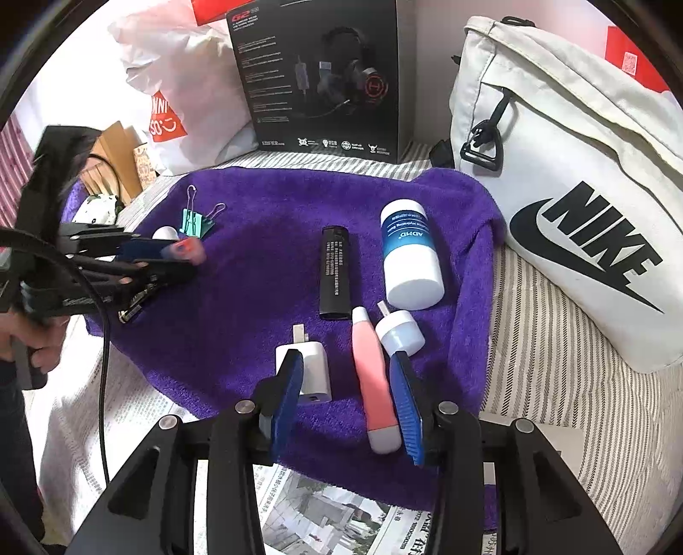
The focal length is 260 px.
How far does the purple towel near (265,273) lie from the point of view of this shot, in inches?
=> Around 7.8in
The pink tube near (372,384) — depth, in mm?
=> Around 134mm
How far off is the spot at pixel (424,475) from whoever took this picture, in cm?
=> Around 10.5cm
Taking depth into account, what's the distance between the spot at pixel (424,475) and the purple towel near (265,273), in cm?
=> Around 17.6cm
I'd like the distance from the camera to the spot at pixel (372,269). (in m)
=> Around 0.191m
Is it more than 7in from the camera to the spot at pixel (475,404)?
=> No
